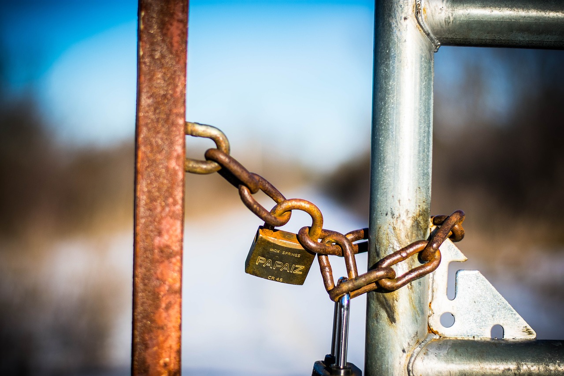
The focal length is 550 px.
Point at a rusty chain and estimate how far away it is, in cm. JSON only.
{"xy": [317, 232], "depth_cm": 37.3}
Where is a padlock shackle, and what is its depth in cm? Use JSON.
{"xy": [342, 329], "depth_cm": 37.4}
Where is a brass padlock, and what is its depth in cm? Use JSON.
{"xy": [278, 257], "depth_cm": 39.0}
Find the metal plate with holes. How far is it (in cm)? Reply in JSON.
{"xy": [471, 303], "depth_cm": 39.8}
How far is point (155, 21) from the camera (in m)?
0.33
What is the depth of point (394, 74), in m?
0.38
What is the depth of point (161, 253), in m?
0.33
